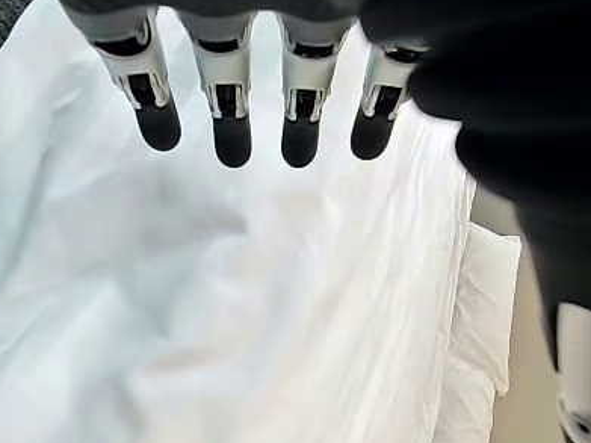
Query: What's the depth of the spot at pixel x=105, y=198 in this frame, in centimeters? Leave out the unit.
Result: 25.7
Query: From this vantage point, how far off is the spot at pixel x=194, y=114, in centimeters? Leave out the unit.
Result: 30.4
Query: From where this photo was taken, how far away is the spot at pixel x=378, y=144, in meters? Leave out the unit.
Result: 0.169
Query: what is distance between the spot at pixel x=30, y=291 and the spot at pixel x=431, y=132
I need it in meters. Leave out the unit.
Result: 0.406
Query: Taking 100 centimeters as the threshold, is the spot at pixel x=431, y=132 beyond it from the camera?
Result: No.
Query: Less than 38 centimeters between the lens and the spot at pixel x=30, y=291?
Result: Yes.
